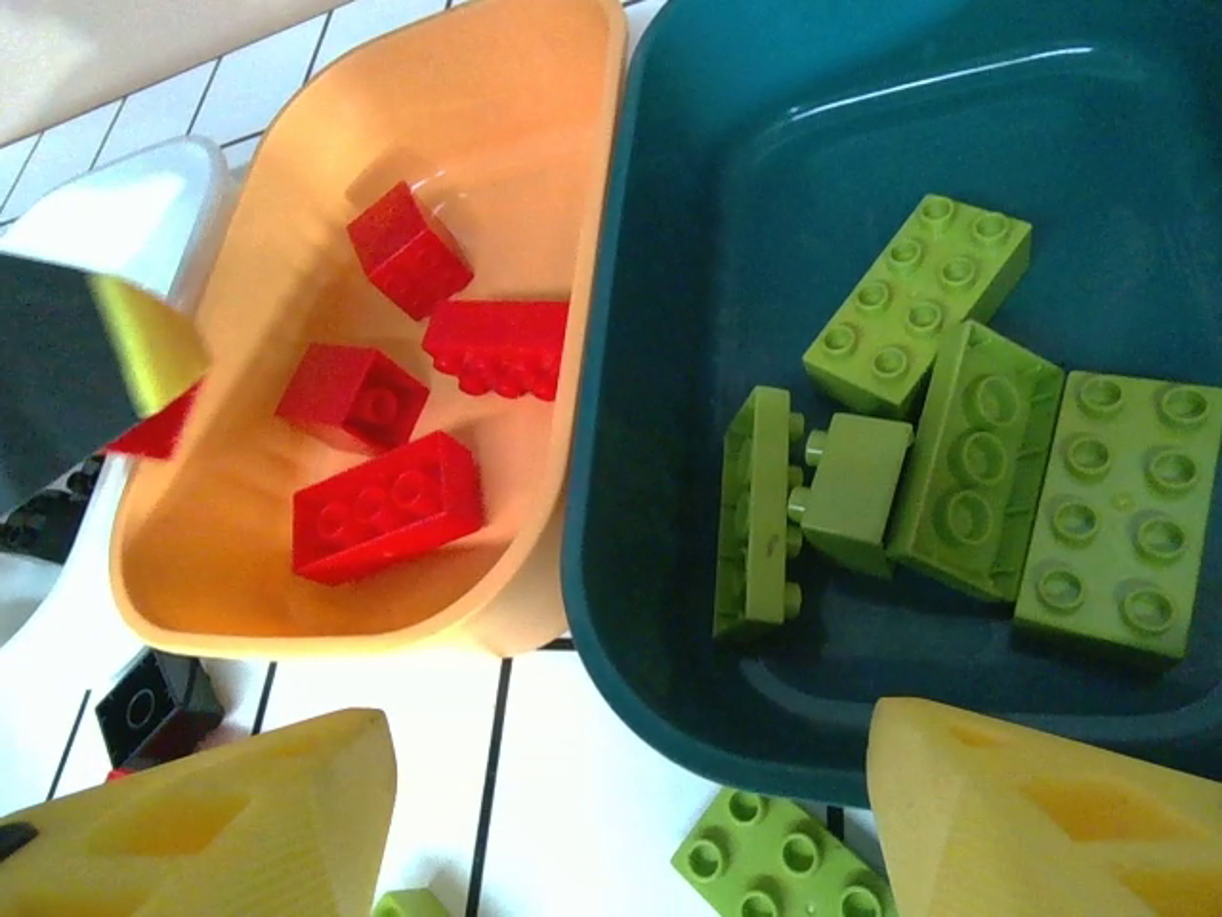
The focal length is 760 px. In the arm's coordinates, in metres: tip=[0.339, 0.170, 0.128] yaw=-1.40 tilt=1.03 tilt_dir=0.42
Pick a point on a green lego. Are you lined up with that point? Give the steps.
Green lego: at (783, 870)
Going straight down, the gripper lands at: (741, 788)
Offset right in the image ≈ -0.005 m (measured parallel to the ground, though from here the point appears right of the landing spot)
Offset up in the image ≈ -0.012 m
Image right, in the arm's axes = (cos(yaw), sin(yaw)) = (cos(-1.40), sin(-1.40)) = (0.170, -0.985)
Image up, in the arm's axes = (-sin(yaw), cos(yaw)) = (0.985, 0.170)
Move = offset right × image right + offset up × image up = -0.005 × (0.170, -0.985) + (-0.012) × (0.985, 0.170) = (-0.013, 0.003) m
Target = tip + move = (0.339, 0.170) + (-0.013, 0.003) = (0.326, 0.173) m
Length of the move = √((-0.013)² + 0.003²) = 0.013 m
Lined up (within 0.02 m)? 0.013 < 0.02, so yes
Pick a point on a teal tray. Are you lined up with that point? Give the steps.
Teal tray: at (669, 287)
Going straight down, the gripper lands at: (741, 788)
Offset right in the image ≈ -0.016 m
Offset up in the image ≈ 0.151 m
Image right, in the arm's axes = (cos(yaw), sin(yaw)) = (cos(-1.40), sin(-1.40)) = (0.170, -0.985)
Image up, in the arm's axes = (-sin(yaw), cos(yaw)) = (0.985, 0.170)
Move = offset right × image right + offset up × image up = -0.016 × (0.170, -0.985) + 0.151 × (0.985, 0.170) = (0.146, 0.041) m
Target = tip + move = (0.339, 0.170) + (0.146, 0.041) = (0.485, 0.211) m
Length of the move = √(0.146² + 0.041²) = 0.152 m
Lined up (within 0.02 m)? 0.152 ≥ 0.02, so no
